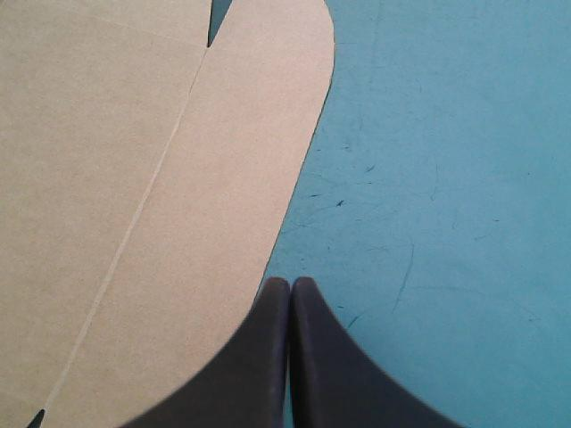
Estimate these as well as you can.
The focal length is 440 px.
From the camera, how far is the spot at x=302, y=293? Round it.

~4 inches

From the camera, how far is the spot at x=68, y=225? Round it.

~13 inches

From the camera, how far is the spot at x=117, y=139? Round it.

~13 inches

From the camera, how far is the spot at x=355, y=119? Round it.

~13 inches

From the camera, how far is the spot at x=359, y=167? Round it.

~12 inches

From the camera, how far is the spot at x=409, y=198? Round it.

~12 inches

